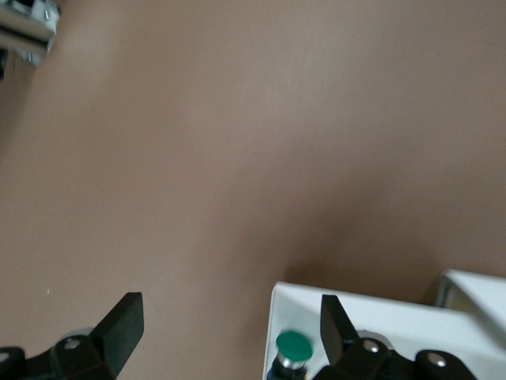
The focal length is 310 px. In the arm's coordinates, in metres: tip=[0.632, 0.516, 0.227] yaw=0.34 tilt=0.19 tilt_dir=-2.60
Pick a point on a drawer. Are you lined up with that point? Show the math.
Drawer: pixel (379, 316)
Where the gripper would land: (279, 210)
Gap right in the picture: about 0.106 m
Gap up in the picture: about -0.080 m
Picture right, in the arm's axes = (cos(yaw), sin(yaw)) = (cos(0.34), sin(0.34)) = (0.943, 0.333)
Picture up, in the arm's axes = (-sin(yaw), cos(yaw)) = (-0.333, 0.943)
Move = gap right * picture right + gap up * picture up = 0.106 * (0.943, 0.333) + (-0.080) * (-0.333, 0.943) = (0.127, -0.040) m
New position = tip + move = (0.632, 0.516) + (0.127, -0.040) = (0.759, 0.476) m
Length of the move = sqrt(0.127^2 + (-0.040)^2) = 0.133 m
Lined up (within 0.02 m)? 0.133 >= 0.02, so no
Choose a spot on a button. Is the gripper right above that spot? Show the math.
Button: pixel (292, 347)
Where the gripper would land: (279, 210)
Gap right in the picture: about 0.024 m
Gap up in the picture: about -0.125 m
Picture right, in the arm's axes = (cos(yaw), sin(yaw)) = (cos(0.34), sin(0.34)) = (0.943, 0.333)
Picture up, in the arm's axes = (-sin(yaw), cos(yaw)) = (-0.333, 0.943)
Move = gap right * picture right + gap up * picture up = 0.024 * (0.943, 0.333) + (-0.125) * (-0.333, 0.943) = (0.064, -0.110) m
New position = tip + move = (0.632, 0.516) + (0.064, -0.110) = (0.696, 0.406) m
Length of the move = sqrt(0.064^2 + (-0.110)^2) = 0.127 m
Lined up (within 0.02 m)? 0.127 >= 0.02, so no
